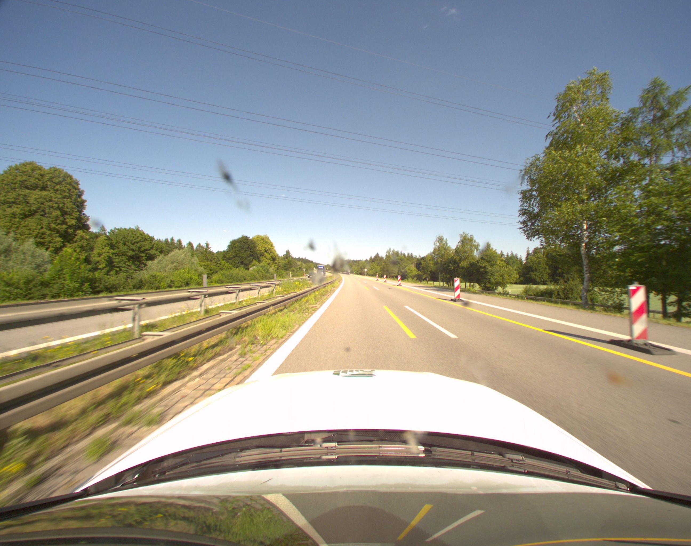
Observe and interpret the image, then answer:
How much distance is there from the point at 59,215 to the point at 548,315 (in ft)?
270

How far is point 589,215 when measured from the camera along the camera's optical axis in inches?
489

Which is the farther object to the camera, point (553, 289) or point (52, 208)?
point (52, 208)

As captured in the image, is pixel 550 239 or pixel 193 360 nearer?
pixel 193 360

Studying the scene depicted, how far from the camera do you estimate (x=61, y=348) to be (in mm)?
3763

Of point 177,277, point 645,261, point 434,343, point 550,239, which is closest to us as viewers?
point 434,343

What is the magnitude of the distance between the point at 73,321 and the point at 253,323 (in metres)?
3.07

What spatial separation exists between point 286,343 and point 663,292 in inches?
539

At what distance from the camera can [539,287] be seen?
1728 inches

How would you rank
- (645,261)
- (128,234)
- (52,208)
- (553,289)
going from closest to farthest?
(645,261)
(553,289)
(52,208)
(128,234)

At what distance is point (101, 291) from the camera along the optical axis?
1794cm

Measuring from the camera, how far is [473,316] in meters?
8.75

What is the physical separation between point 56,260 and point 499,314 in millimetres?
24911

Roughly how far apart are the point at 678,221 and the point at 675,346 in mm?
9511

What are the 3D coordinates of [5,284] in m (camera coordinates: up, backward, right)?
(-0.65, -13.21, -17.60)

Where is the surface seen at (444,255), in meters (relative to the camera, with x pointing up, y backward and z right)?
(4.69, -78.81, 28.53)

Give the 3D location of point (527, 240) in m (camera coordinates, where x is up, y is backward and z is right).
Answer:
(1.99, -16.68, 11.40)

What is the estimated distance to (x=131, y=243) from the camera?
2813 inches

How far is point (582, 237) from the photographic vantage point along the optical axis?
13.8 m

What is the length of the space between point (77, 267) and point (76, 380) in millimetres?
20279

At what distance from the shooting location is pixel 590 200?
1481 cm

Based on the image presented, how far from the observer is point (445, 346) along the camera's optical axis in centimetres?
529

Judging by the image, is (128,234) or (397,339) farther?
(128,234)
